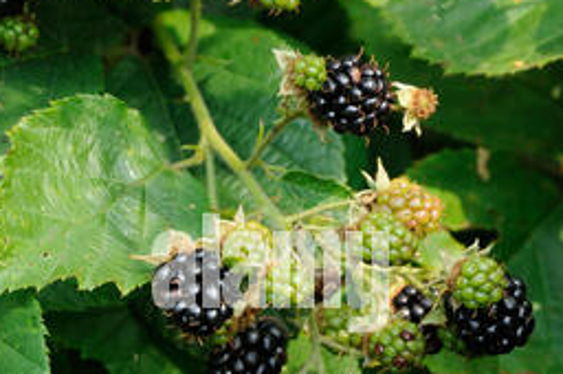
Query: I'm wondering how far the green stem at 212,128 is from the blackberry at 249,366.
1) 4 cm
2) 21 cm
3) 7 cm
4) 12 cm
Result: 3)
Query: Estimate how far the ripe black blackberry at 493,322 lies from the unripe green blackberry at 412,205 in the physical scene. No need to be exact.
Result: 3 cm
Query: At what distance from the camera does the unripe green blackberry at 412,205 appear?
1) 19 cm
2) 52 cm
3) 32 cm
4) 85 cm
Result: 3)
